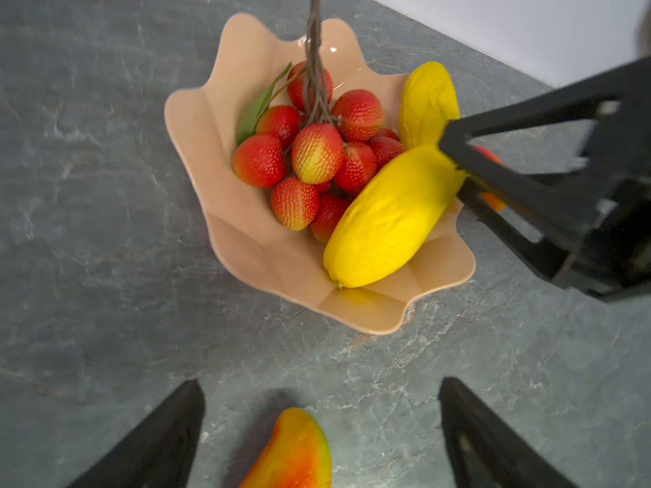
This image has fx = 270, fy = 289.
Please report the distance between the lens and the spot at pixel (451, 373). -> Its depth is about 27 centimetres.
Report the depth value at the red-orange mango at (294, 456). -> Roughly 16 centimetres from the viewpoint.
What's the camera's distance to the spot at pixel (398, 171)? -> Around 19 centimetres.
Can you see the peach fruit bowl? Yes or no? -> yes
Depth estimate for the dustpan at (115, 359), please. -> I don't see the dustpan anywhere in the frame.
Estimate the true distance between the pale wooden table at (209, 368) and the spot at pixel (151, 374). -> There isn't a pale wooden table in this view.
